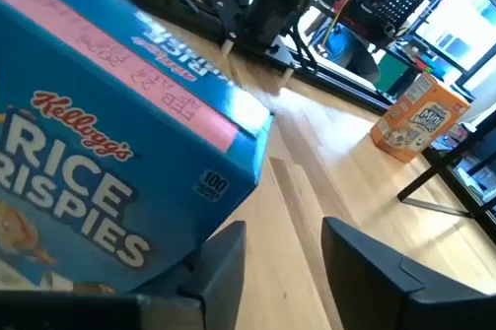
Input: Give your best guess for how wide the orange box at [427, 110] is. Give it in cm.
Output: 7.9 cm.
